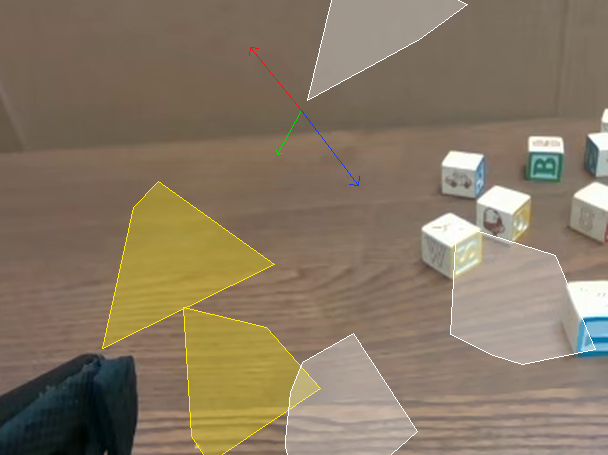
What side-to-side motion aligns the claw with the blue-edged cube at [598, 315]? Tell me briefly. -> From here, 0.116 m right.
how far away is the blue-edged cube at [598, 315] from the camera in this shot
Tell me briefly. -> I'd estimate 0.304 m.
